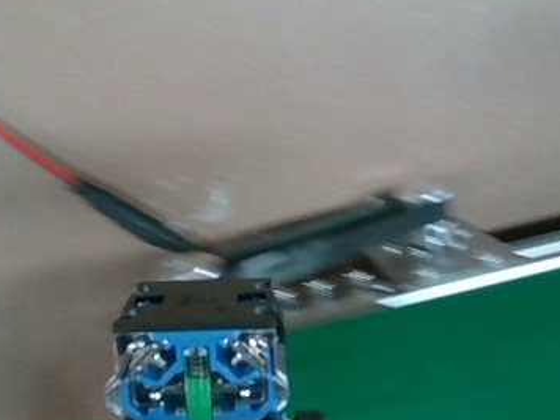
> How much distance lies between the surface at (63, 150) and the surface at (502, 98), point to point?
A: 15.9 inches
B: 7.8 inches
B
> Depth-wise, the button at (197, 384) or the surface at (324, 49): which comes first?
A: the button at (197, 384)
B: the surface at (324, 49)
A
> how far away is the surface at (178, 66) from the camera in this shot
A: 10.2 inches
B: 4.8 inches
A
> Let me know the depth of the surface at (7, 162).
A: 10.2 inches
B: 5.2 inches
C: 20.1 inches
A
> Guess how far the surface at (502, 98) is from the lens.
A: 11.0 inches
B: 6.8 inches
A
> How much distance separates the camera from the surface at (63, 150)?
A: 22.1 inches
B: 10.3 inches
B
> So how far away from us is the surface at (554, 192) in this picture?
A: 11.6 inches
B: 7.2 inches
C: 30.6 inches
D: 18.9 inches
A
